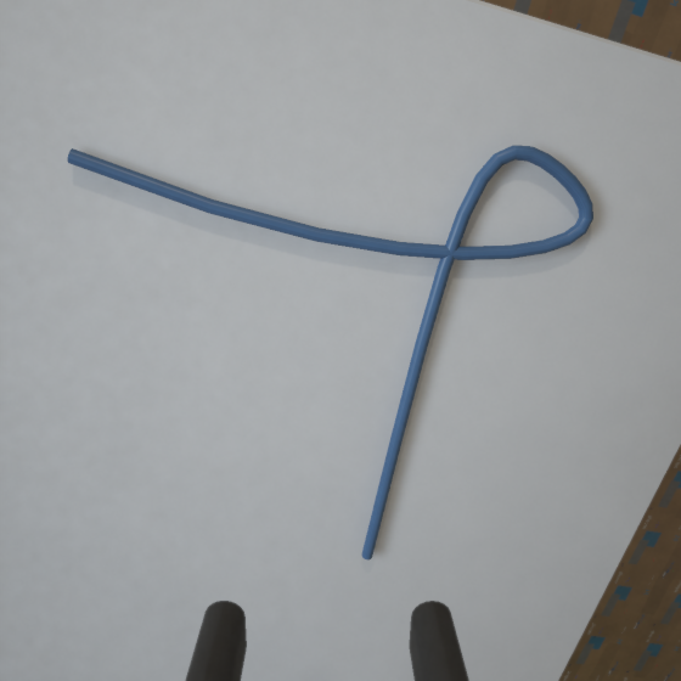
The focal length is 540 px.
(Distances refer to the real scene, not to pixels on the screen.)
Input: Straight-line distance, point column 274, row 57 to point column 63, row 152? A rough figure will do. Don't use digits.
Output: ten centimetres
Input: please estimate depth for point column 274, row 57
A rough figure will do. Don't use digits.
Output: twenty-four centimetres
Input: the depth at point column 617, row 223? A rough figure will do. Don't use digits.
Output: twenty-seven centimetres
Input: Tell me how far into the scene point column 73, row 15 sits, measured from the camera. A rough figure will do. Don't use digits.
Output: twenty-two centimetres
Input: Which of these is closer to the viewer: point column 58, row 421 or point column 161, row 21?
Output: point column 161, row 21
